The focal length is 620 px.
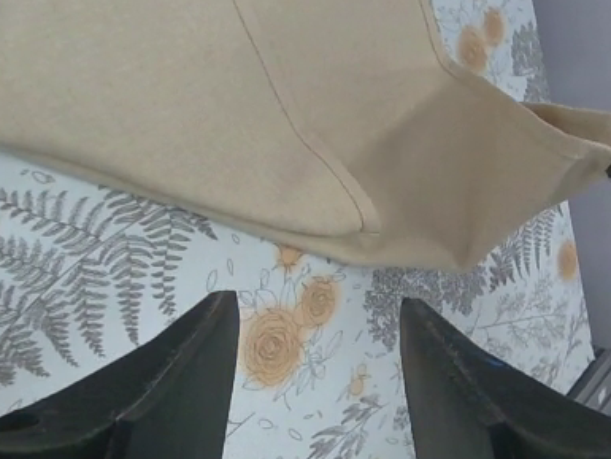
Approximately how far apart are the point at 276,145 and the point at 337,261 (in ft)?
0.276

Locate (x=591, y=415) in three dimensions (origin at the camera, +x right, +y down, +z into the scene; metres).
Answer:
(0.037, 0.024, 0.078)

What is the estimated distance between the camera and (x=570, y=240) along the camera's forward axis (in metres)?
0.601

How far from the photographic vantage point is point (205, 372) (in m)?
0.110

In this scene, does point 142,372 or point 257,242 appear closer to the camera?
point 142,372

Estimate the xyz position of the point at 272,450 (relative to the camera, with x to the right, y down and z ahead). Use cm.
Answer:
(-1.9, 12.6, 35.6)

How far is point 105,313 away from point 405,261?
0.189 m

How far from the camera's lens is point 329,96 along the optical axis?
37.7cm

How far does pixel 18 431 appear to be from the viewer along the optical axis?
0.229 feet

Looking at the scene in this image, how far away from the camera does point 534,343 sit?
55.6 cm

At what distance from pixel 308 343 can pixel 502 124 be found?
168 millimetres

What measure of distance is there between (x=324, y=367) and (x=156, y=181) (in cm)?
15.9

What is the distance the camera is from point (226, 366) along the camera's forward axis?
5.26 inches

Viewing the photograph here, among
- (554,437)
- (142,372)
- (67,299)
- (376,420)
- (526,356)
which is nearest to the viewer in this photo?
(554,437)

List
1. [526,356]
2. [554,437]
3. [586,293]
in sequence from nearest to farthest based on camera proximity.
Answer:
[554,437]
[526,356]
[586,293]

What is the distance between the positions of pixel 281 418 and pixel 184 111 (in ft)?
0.592

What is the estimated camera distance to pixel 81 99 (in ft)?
0.884

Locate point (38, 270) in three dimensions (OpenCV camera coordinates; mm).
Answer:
(-114, 18, 268)

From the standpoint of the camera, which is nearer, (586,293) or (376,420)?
(376,420)

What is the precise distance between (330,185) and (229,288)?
0.278ft

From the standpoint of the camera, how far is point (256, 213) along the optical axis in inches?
13.21

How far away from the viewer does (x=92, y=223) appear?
0.929ft

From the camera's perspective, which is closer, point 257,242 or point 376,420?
point 257,242
